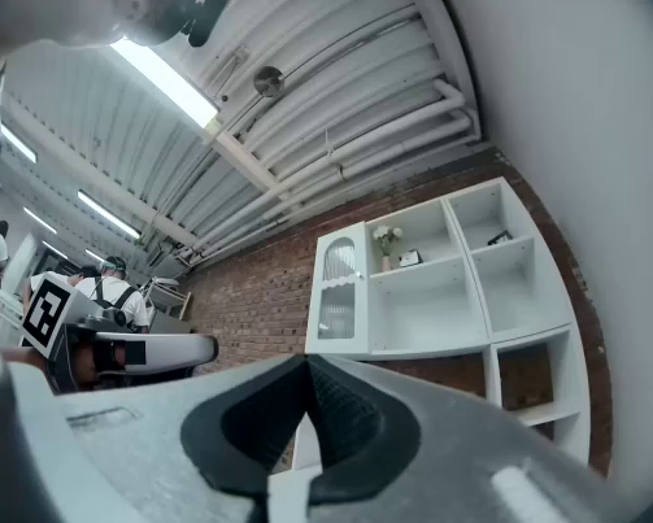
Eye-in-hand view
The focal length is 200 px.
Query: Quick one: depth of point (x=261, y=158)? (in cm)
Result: 178.9 cm
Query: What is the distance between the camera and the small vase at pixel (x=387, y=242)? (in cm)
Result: 94.3 cm
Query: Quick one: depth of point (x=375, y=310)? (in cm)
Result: 84.7 cm
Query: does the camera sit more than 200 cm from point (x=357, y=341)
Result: No
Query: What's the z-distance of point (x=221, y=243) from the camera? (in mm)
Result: 2381 mm
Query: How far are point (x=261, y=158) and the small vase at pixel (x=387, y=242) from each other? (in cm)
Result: 159.3 cm
